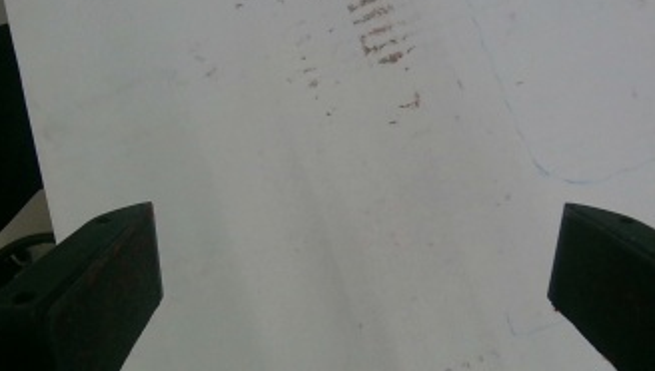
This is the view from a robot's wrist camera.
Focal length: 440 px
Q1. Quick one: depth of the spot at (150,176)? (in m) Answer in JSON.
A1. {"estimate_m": 0.273}

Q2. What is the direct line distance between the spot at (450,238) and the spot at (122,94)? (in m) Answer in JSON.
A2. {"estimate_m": 0.231}

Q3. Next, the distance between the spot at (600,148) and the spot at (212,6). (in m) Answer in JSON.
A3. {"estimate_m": 0.272}

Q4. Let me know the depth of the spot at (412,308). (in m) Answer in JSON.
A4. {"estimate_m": 0.263}

